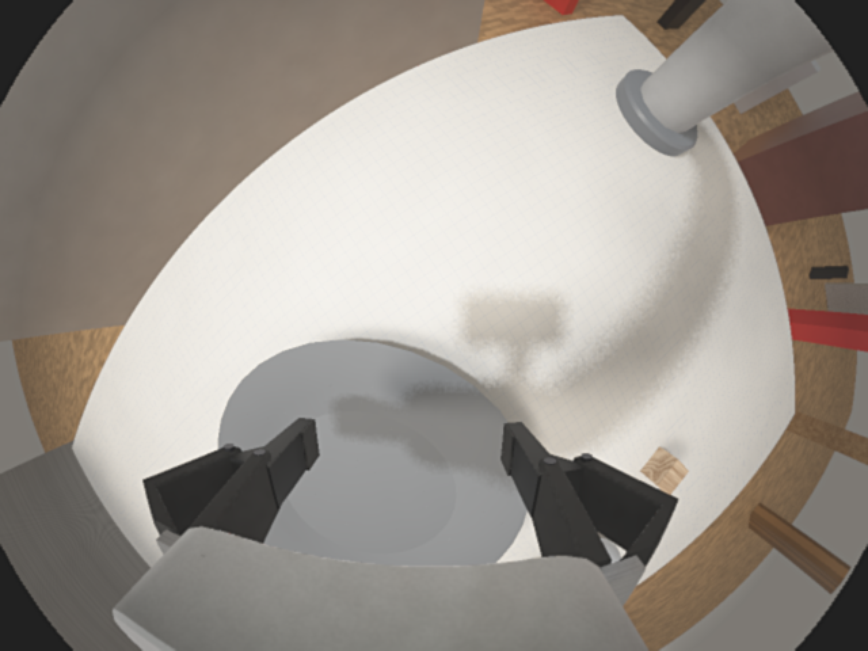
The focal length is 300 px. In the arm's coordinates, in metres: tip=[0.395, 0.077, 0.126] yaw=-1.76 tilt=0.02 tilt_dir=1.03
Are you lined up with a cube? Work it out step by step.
Cube: at (665, 471)
Spot straight below the gripper: (414, 405)
Error right in the picture ≈ 0.209 m
Error up in the picture ≈ -0.069 m
Picture right, in the arm's axes = (cos(yaw), sin(yaw)) = (cos(-1.76), sin(-1.76)) = (-0.188, -0.982)
Picture up, in the arm's axes = (-sin(yaw), cos(yaw)) = (0.982, -0.188)
Move = error right * picture right + error up * picture up = 0.209 * (-0.188, -0.982) + (-0.069) * (0.982, -0.188) = (-0.107, -0.192) m
New position = tip + move = (0.395, 0.077) + (-0.107, -0.192) = (0.288, -0.115) m
Distance to move = sqrt((-0.107)^2 + (-0.192)^2) = 0.220 m
Lined up (within 0.02 m)? 0.220 >= 0.02, so no
